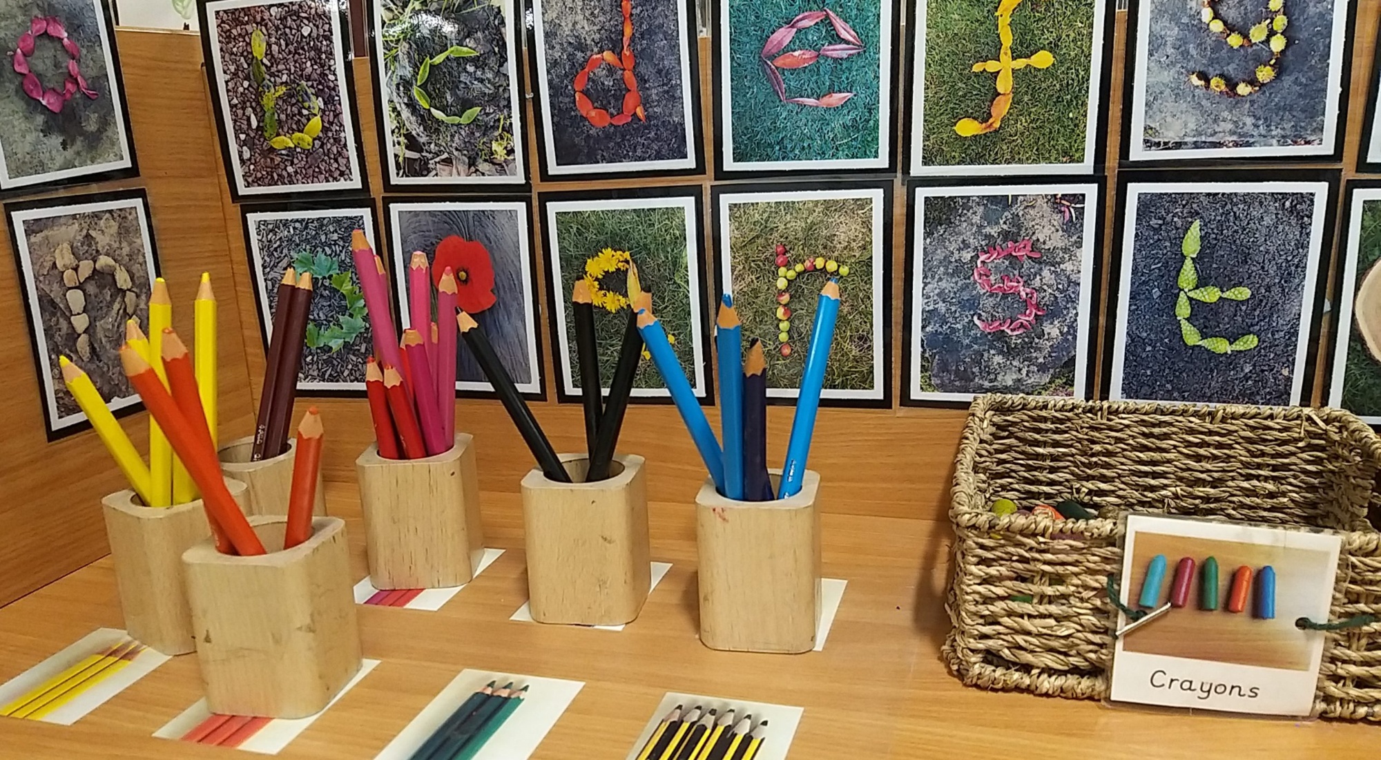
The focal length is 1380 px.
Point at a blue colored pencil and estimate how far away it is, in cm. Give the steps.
Pixel: (810, 388)
Edges: (786, 496), (833, 278)
Apparent size = √((833 − 786)² + (496 − 278)²) = 223 px
Physical size ≈ 10.4 cm
Depth = focal length × physical size ÷ apparent size = 1380 × 10.4 ÷ 223 = 64.4 cm
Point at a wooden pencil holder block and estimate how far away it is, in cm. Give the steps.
Pixel: (275, 620)
Edges: (261, 714), (286, 518)
Apparent size = √((286 − 261)² + (714 − 518)²) = 198 px
Physical size ≈ 8.6 cm
Depth = focal length × physical size ÷ apparent size = 1380 × 8.6 ÷ 198 = 59.9 cm
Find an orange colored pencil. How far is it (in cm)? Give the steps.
Pixel: (189, 407)
Edges: (170, 327), (228, 551)
Apparent size = √((228 − 170)² + (551 − 327)²) = 231 px
Physical size ≈ 10.1 cm
Depth = focal length × physical size ÷ apparent size = 1380 × 10.1 ÷ 231 = 60.3 cm
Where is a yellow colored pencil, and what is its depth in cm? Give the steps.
Pixel: (155, 432)
Edges: (157, 278), (160, 504)
Apparent size = √((160 − 157)² + (504 − 278)²) = 226 px
Physical size ≈ 10.8 cm
Depth = focal length × physical size ÷ apparent size = 1380 × 10.8 ÷ 226 = 65.9 cm
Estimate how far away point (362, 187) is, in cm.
82.3
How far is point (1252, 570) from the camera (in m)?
0.571
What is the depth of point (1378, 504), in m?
0.646
